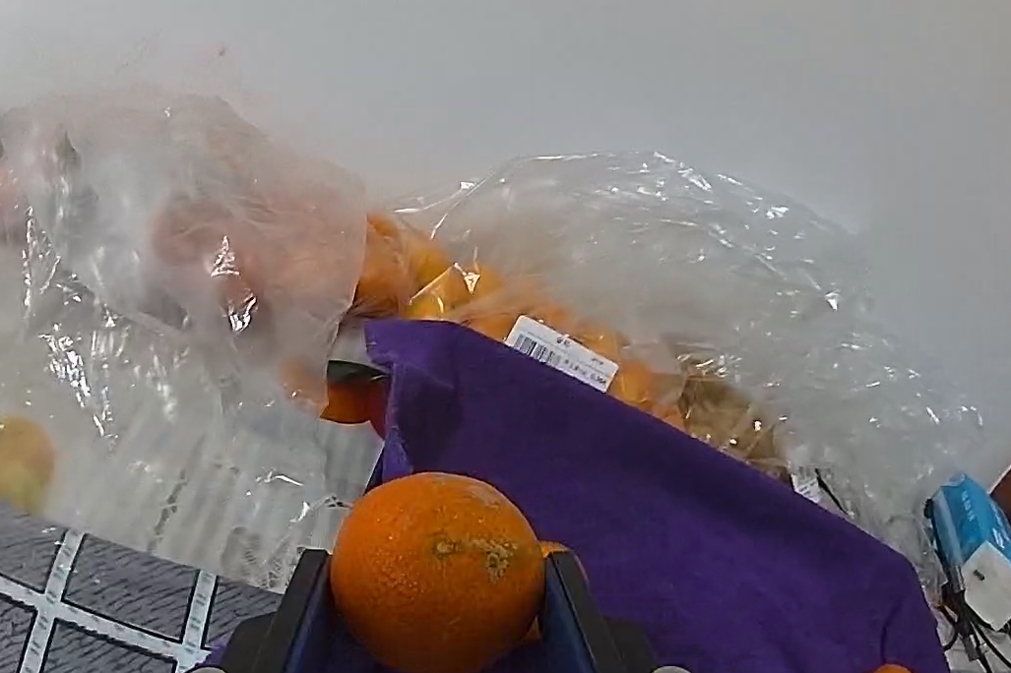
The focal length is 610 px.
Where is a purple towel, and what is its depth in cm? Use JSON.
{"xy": [652, 530], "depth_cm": 26.8}
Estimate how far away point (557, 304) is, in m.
0.32
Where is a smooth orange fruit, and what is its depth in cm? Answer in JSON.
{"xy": [438, 571], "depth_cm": 10.0}
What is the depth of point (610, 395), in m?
0.29
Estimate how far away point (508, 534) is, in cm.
10.7
